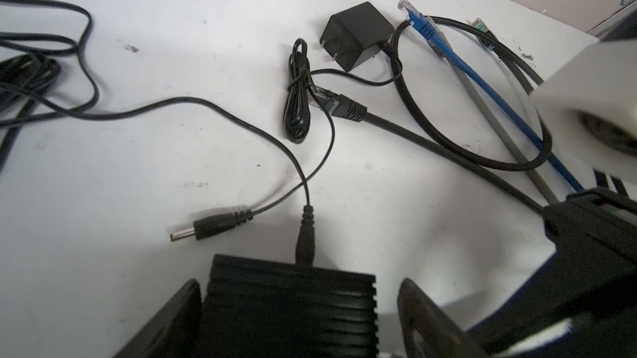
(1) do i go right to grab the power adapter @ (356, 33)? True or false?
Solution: true
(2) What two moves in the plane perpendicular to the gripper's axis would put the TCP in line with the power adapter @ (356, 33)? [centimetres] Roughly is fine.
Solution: right 4, up 8
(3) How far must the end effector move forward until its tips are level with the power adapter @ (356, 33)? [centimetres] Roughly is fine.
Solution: 13
